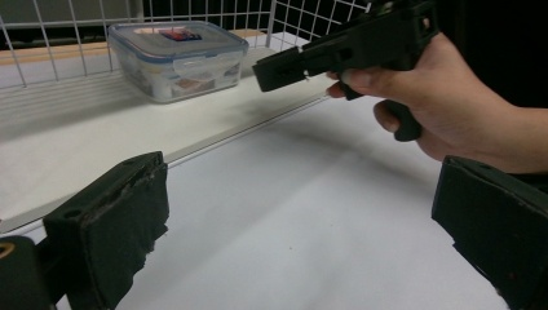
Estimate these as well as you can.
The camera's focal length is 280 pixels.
Q1. What's the depth to the spot at pixel (503, 132)?
A1. Approximately 200 millimetres.

Q2. Please tell me the depth of the spot at pixel (126, 43) as seen from the camera.
A2. Approximately 255 millimetres.

Q3. Quick one: depth of the spot at pixel (242, 132)?
A3. Approximately 284 millimetres.

Q4. Distance, the spot at pixel (189, 61) to the spot at pixel (503, 132)?
A4. Approximately 262 millimetres.

